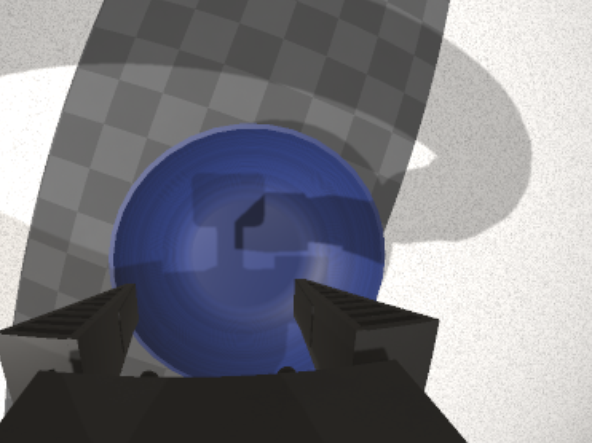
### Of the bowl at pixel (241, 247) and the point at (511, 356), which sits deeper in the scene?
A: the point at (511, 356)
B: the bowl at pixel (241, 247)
A

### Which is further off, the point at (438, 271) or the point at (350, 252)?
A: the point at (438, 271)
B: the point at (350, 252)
A

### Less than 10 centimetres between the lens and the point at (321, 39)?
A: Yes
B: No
B

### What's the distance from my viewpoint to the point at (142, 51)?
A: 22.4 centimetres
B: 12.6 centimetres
A

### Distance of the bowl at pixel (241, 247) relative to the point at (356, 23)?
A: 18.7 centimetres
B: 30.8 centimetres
A

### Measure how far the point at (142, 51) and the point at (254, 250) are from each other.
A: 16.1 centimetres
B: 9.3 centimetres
A

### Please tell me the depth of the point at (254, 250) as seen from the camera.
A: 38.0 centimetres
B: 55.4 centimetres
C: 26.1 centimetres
C

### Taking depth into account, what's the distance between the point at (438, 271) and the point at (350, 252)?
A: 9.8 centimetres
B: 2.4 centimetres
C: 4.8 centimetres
A

